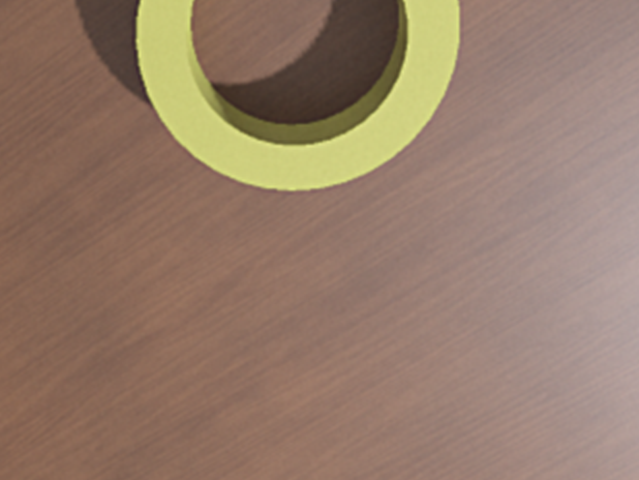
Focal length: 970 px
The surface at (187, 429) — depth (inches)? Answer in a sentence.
The range from the camera to the surface at (187, 429) is 16.9 inches.
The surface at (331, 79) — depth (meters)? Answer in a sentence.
The distance between the lens and the surface at (331, 79) is 0.366 meters.
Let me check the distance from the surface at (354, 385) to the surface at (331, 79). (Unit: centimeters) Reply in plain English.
Straight-line distance, the surface at (354, 385) to the surface at (331, 79): 13.7 centimeters.
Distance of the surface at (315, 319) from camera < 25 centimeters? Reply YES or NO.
NO
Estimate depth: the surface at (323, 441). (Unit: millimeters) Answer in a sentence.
The camera is separated from the surface at (323, 441) by 437 millimeters.
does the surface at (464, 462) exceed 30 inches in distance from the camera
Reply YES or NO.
NO
